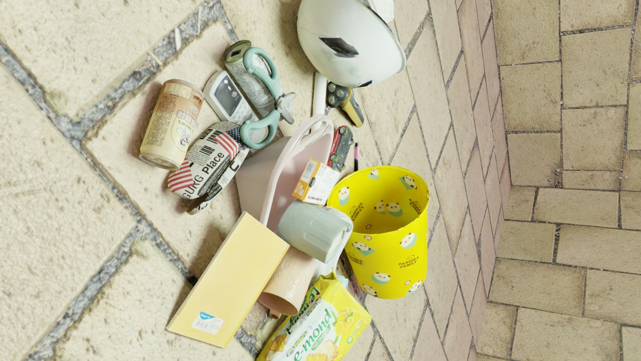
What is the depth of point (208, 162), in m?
0.665
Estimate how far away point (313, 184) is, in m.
0.846
